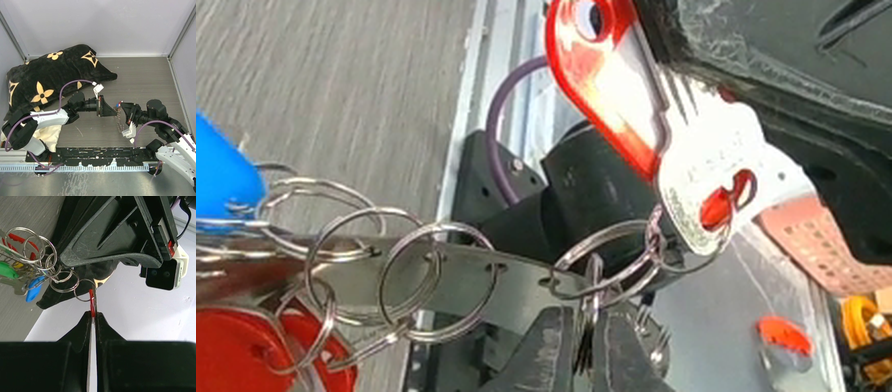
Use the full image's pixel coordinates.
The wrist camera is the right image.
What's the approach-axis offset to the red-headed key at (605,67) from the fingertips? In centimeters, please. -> 1
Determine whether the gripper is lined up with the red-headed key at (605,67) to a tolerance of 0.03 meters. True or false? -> False.
